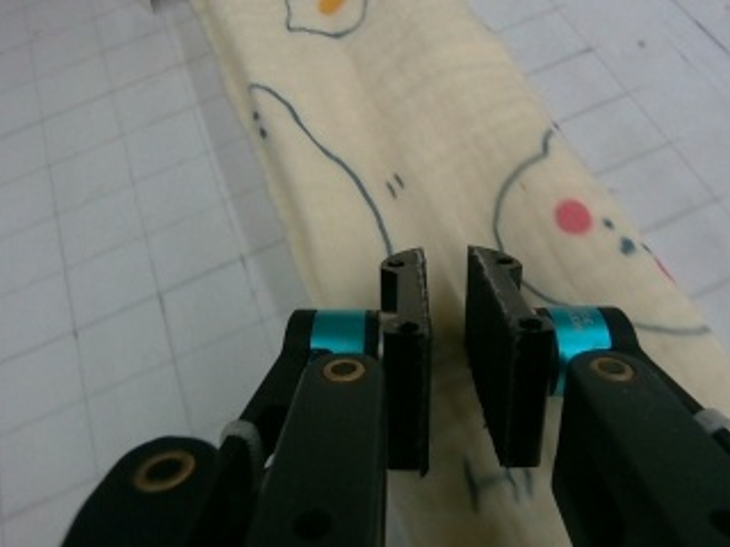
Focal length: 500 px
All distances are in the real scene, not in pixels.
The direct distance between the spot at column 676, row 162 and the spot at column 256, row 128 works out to 5in.
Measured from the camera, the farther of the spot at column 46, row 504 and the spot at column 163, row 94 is the spot at column 163, row 94.
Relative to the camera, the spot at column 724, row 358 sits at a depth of 4in.
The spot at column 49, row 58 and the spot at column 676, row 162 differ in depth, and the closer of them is the spot at column 676, row 162.
